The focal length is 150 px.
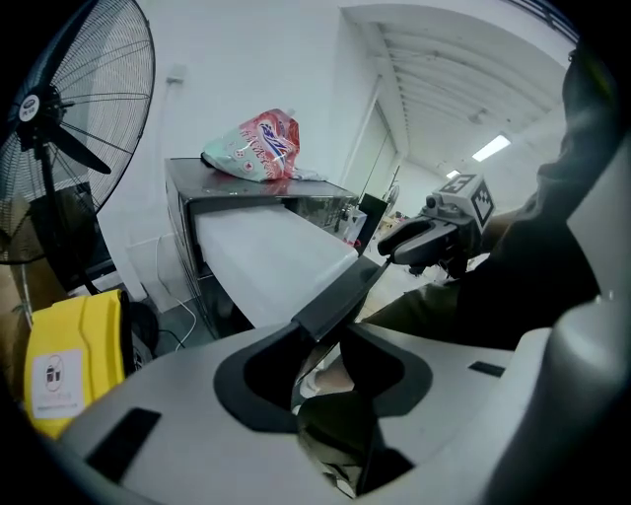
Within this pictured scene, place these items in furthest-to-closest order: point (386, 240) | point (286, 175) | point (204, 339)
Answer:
point (204, 339) → point (286, 175) → point (386, 240)

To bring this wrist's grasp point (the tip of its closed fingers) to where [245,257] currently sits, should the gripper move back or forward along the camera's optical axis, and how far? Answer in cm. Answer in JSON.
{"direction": "forward", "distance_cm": 2.8}

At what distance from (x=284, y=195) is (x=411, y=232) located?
0.782 feet

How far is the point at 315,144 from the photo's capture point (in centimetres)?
120.1

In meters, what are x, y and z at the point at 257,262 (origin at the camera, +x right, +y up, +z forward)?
(-0.059, -0.011, 0.138)

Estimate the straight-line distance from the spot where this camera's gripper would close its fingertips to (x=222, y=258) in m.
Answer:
0.120

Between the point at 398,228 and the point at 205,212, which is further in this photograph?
the point at 398,228

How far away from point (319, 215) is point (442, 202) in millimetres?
281

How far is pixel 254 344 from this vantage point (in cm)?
6.2

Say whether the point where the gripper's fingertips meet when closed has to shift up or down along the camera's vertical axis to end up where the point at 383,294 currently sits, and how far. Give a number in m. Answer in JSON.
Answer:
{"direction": "down", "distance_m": 0.624}

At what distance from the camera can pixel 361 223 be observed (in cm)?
191.5

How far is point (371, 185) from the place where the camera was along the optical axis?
3521 millimetres

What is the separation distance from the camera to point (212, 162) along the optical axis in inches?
10.00

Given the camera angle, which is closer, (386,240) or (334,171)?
(386,240)

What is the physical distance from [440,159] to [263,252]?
5.135m

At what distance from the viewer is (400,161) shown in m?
3.895

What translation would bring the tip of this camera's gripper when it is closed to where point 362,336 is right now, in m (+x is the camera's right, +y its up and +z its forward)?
(0.017, 0.005, -0.035)

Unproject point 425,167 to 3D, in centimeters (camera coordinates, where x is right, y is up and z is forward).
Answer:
(344.7, 272.4, 377.2)

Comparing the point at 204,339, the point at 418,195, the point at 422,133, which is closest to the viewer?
the point at 204,339

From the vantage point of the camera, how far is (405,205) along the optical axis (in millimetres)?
4430

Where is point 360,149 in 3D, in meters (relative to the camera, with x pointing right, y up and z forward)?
(0.707, 1.713, 2.143)

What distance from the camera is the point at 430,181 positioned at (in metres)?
3.826

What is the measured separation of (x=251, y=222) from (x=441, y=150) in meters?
4.650

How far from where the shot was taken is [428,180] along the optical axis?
3.840 meters

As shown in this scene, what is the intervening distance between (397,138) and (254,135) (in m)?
4.468

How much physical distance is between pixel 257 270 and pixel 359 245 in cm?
234.0

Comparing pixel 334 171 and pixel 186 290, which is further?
pixel 334 171
